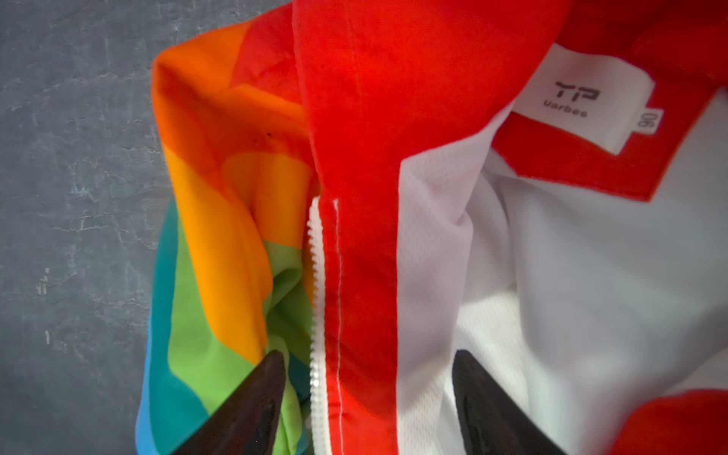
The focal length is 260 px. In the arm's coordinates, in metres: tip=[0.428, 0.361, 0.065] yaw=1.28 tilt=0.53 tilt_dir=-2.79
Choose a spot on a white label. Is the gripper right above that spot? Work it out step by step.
White label: pixel (585, 93)
Spot straight below the gripper: (365, 364)
Gap right in the picture ≈ 0.079 m
Gap up in the picture ≈ 0.097 m
Picture right, in the arm's axes = (cos(yaw), sin(yaw)) = (cos(1.28), sin(1.28)) = (0.287, 0.958)
Picture up, in the arm's axes = (-sin(yaw), cos(yaw)) = (-0.958, 0.287)
Move = gap right × picture right + gap up × picture up = 0.079 × (0.287, 0.958) + 0.097 × (-0.958, 0.287) = (-0.070, 0.104) m
New position = tip + move = (0.428, 0.361) + (-0.070, 0.104) = (0.358, 0.465) m
Distance to move = √((-0.070)² + 0.104²) = 0.125 m
Lined up (within 0.02 m)? 0.125 ≥ 0.02, so no
